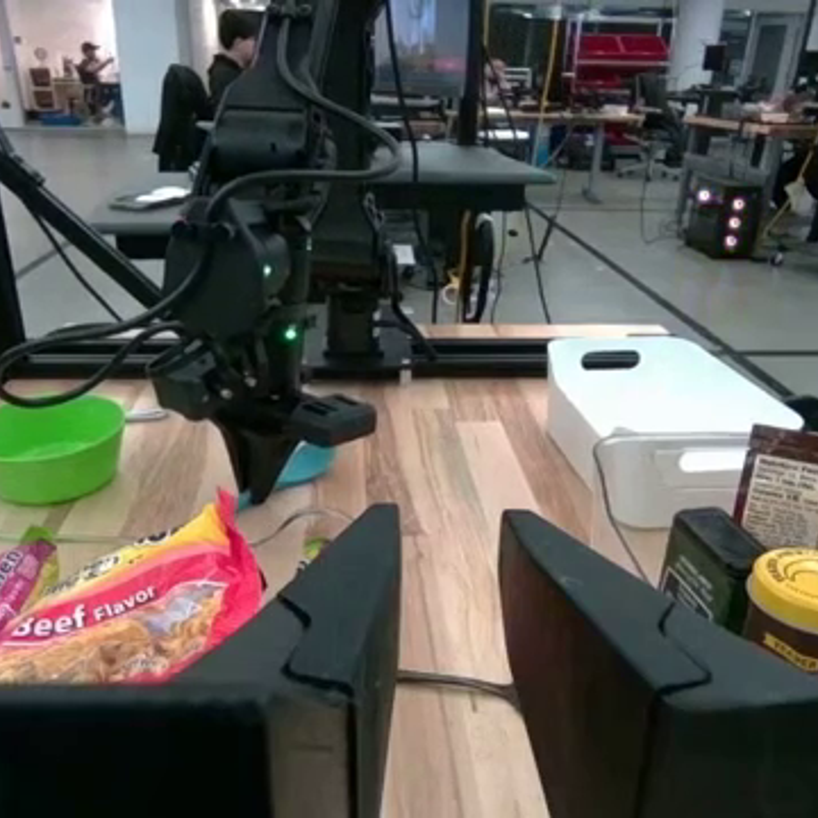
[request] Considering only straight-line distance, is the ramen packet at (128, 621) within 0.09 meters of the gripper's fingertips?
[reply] nope
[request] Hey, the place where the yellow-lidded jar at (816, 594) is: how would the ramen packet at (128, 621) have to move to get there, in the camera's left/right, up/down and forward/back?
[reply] right: 0.270 meters; up: 0.002 meters; forward: 0.032 meters
